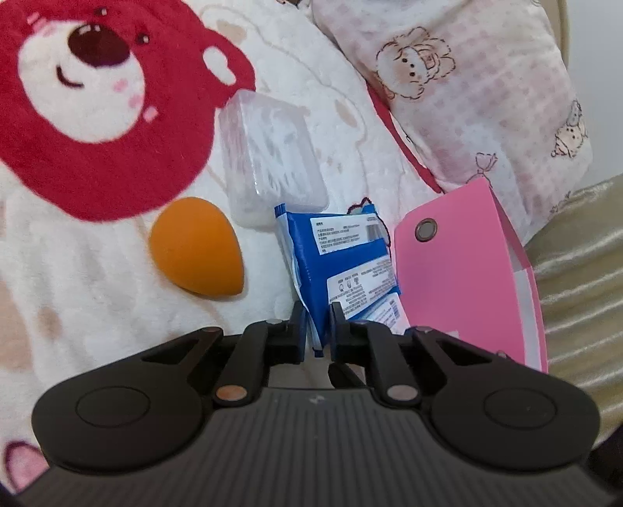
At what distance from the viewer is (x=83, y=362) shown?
0.264ft

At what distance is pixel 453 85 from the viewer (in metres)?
0.358

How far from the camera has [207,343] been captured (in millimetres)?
83

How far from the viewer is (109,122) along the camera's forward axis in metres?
0.119

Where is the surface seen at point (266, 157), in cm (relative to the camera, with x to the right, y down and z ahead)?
(-2.9, -5.0, 16.7)

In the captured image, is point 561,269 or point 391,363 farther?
point 561,269

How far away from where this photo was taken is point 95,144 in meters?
0.111

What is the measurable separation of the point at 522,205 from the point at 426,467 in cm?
56.3

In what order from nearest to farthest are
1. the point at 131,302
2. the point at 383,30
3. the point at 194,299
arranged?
the point at 131,302 → the point at 194,299 → the point at 383,30

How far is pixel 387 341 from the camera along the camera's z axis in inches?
3.47

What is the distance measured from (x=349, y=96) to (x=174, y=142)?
241 mm

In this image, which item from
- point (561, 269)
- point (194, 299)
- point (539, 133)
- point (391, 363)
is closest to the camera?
point (391, 363)

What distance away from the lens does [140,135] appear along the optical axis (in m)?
0.133

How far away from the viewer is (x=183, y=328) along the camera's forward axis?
121 millimetres

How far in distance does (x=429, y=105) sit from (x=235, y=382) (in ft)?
1.440

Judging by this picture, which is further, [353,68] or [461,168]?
[461,168]

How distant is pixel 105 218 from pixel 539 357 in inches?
20.57

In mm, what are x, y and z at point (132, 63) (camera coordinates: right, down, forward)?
(-116, -114, 133)

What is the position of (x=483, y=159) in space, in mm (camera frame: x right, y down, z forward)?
(276, -133, 405)

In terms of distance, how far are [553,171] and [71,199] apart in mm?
661

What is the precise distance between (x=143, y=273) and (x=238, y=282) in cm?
4.7

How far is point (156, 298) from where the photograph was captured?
11.7cm

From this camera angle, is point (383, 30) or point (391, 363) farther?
point (383, 30)
